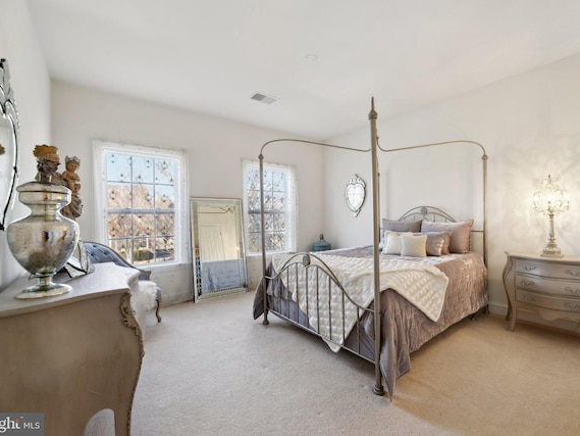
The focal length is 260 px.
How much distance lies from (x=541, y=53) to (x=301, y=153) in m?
3.42

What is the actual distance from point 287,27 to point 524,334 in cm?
359

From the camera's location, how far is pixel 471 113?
3220 mm

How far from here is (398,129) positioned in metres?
4.02

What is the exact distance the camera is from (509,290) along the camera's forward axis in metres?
2.58

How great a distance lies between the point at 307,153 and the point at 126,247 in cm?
338

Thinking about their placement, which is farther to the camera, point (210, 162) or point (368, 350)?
point (210, 162)

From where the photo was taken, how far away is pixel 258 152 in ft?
14.7

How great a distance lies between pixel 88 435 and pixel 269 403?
39.4 inches

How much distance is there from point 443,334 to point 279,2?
3.21 m

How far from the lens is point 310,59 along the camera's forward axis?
262 centimetres

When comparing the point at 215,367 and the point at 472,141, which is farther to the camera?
the point at 472,141

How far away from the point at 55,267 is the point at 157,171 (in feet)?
9.49

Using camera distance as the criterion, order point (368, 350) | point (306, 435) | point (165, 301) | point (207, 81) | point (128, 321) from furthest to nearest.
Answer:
point (165, 301), point (207, 81), point (368, 350), point (306, 435), point (128, 321)

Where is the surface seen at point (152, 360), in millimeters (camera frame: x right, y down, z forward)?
(-1117, 1162, 2187)

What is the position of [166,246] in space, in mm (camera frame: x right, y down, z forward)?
(-1744, 405, 3804)

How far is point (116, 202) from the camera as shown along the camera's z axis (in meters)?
3.48

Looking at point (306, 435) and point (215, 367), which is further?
point (215, 367)

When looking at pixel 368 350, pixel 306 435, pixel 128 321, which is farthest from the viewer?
pixel 368 350

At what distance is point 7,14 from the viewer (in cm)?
151

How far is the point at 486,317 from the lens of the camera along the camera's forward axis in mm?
2952

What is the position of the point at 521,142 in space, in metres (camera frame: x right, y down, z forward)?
(2.58, -0.84, 2.84)

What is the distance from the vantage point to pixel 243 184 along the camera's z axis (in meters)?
4.34
